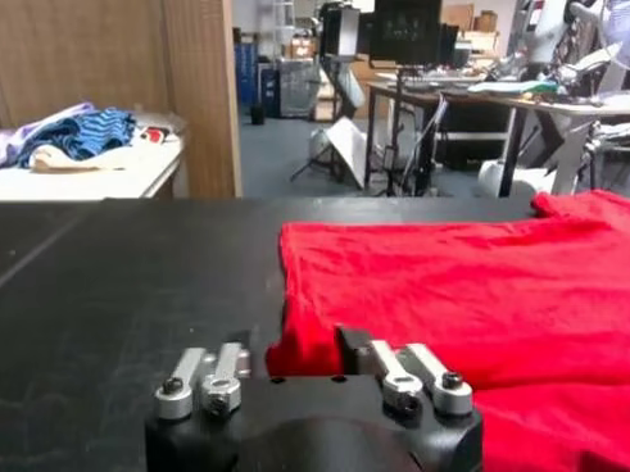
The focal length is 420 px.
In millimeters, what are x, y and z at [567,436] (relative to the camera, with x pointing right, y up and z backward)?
(123, -98, -213)

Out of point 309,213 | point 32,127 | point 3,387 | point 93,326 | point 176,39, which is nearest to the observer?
point 3,387

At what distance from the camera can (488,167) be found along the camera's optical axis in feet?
9.614

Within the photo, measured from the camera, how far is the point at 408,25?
1996 millimetres

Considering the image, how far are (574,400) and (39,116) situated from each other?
137.9 cm

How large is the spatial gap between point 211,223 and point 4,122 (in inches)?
40.74

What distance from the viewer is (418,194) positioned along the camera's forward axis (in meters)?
2.297

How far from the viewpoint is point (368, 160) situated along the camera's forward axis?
320.8 centimetres

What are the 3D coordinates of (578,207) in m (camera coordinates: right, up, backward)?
(0.330, 0.036, -0.557)

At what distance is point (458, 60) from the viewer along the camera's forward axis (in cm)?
492.9

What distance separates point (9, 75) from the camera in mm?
1089

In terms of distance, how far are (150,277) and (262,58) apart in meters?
7.159

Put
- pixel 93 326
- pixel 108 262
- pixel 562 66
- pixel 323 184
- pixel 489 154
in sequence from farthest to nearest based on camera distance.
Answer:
1. pixel 489 154
2. pixel 323 184
3. pixel 562 66
4. pixel 108 262
5. pixel 93 326

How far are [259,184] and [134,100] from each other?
1990 mm

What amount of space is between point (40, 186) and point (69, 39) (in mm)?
722

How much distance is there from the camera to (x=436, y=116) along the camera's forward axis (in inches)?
81.54

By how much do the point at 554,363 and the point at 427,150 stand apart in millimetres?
2018

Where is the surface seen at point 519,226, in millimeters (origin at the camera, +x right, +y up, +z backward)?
(224, 10, -484)

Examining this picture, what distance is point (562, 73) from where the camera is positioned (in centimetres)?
238.9

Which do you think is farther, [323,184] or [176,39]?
[323,184]

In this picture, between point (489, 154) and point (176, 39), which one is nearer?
point (176, 39)

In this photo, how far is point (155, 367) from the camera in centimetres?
26.6

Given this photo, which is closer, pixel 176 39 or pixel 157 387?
pixel 157 387
